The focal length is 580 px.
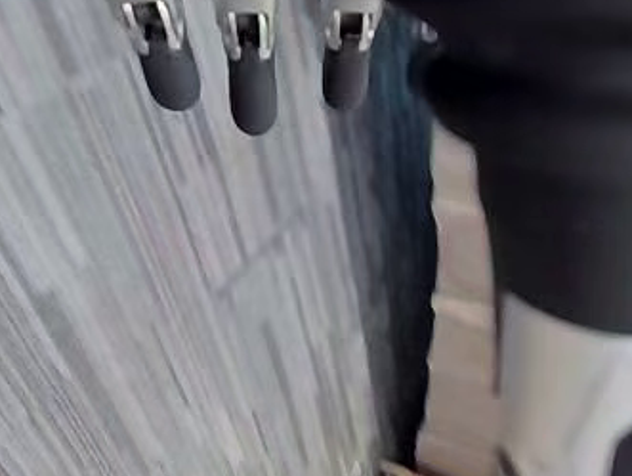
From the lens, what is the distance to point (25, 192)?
71.2 centimetres

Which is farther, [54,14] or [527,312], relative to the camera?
[54,14]

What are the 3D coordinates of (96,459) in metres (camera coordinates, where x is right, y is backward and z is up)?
(-0.334, -0.895, -0.336)

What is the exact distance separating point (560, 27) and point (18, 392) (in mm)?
830

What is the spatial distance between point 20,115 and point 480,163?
699 mm

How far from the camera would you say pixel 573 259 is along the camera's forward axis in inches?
4.98

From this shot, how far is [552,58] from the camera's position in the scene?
3.77 inches

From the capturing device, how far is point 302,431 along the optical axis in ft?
4.668

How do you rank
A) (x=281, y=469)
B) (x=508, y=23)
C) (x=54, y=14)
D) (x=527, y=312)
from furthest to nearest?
1. (x=281, y=469)
2. (x=54, y=14)
3. (x=527, y=312)
4. (x=508, y=23)

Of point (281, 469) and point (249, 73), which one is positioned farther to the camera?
point (281, 469)

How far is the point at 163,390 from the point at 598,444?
910 millimetres

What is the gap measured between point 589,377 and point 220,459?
1.114 m

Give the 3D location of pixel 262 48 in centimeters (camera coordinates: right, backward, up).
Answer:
(-1.6, -16.9, 5.7)

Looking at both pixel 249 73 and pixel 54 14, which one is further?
pixel 54 14

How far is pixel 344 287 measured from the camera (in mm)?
1477

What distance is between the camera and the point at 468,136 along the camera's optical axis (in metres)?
0.117

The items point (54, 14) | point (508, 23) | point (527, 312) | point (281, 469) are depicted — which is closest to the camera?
point (508, 23)

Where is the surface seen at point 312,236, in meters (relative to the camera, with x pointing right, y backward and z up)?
(-0.007, -1.295, 0.005)

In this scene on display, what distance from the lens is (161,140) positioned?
0.878m

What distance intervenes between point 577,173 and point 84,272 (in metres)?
0.798

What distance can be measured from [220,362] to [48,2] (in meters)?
0.683

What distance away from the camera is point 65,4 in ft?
2.308

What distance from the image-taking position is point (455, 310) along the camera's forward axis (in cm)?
144.6
